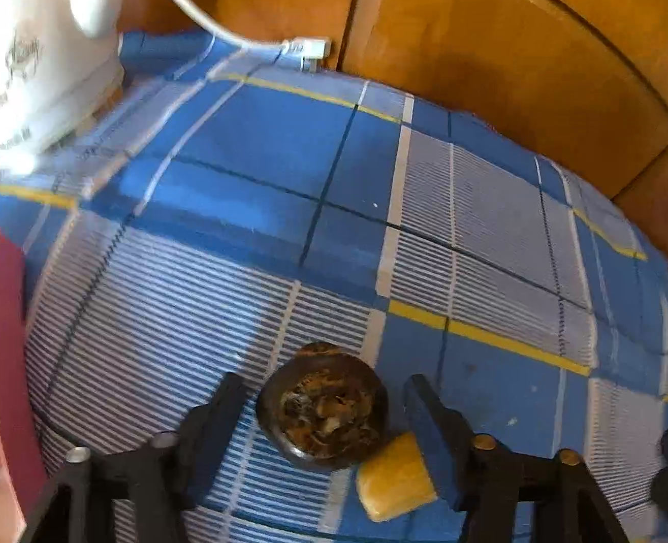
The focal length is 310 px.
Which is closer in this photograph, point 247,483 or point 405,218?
point 247,483

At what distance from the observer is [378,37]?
0.23m

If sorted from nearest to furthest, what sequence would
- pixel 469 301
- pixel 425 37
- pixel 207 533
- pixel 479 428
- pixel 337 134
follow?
pixel 207 533 < pixel 479 428 < pixel 469 301 < pixel 337 134 < pixel 425 37

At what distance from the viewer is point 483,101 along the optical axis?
25.6cm

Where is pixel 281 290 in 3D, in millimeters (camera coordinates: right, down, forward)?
(-23, 8, 139)

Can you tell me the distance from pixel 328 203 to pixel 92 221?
133 millimetres

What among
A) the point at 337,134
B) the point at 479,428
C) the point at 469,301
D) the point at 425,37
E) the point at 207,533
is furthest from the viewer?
the point at 425,37

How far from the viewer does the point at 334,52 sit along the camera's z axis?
25.2 cm

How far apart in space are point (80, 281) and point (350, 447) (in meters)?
0.14

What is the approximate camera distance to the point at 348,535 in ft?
0.31

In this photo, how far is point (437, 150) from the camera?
8.41 inches

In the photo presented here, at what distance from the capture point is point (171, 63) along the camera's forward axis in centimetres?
22.5

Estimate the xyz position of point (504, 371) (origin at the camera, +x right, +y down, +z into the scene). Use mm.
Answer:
(93, 52, 145)

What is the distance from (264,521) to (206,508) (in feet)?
0.08

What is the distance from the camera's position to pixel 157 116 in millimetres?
182

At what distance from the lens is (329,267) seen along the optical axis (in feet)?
0.49

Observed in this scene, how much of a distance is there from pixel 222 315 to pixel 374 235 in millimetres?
87

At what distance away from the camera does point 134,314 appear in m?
0.12

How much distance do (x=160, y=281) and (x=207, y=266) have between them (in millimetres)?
23

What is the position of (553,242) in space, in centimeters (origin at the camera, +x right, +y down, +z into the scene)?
(17.3, -2.7, 20.1)

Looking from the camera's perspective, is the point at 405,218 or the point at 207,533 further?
the point at 405,218

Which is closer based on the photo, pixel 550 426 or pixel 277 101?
pixel 550 426

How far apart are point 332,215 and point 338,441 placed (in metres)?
0.11
